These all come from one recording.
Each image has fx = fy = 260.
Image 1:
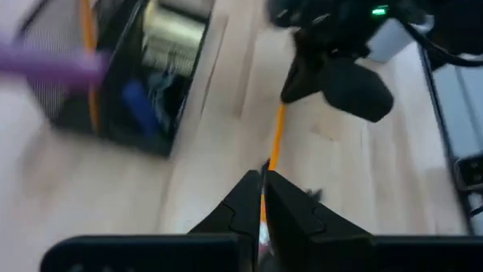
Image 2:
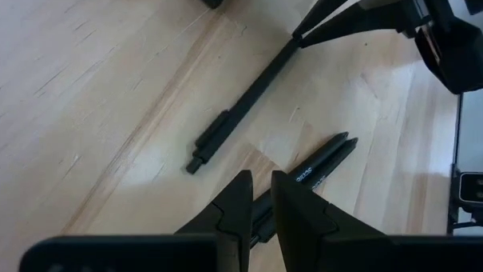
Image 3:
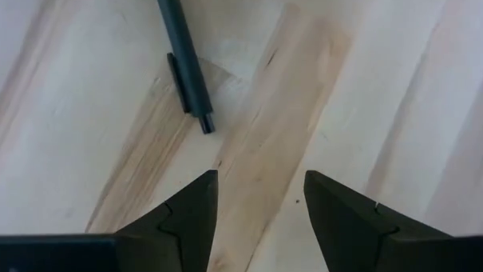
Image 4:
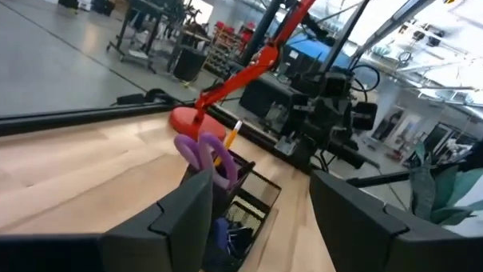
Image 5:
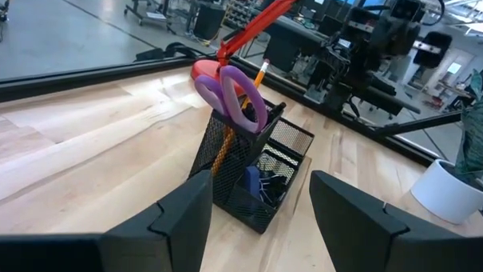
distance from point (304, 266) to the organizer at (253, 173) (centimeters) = 12.0
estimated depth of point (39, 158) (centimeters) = 28.4
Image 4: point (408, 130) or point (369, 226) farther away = point (408, 130)
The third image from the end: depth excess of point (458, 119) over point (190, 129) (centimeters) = 3.2
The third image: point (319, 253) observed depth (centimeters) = 14.7
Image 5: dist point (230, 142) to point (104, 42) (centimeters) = 319.6
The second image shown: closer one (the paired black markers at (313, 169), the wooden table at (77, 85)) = wooden table
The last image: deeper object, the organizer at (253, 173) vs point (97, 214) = organizer at (253, 173)
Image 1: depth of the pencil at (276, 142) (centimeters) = 29.3
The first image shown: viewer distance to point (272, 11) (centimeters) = 21.4
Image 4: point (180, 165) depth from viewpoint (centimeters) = 50.3
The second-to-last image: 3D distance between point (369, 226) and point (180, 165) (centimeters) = 46.4
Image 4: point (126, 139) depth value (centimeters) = 50.2
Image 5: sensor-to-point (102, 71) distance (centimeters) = 47.4
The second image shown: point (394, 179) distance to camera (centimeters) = 27.5
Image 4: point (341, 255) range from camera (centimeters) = 8.0
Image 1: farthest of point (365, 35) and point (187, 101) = point (187, 101)
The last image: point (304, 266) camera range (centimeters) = 29.4
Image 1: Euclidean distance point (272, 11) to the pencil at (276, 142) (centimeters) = 13.6
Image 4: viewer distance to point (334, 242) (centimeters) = 8.5
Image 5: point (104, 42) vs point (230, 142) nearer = point (230, 142)
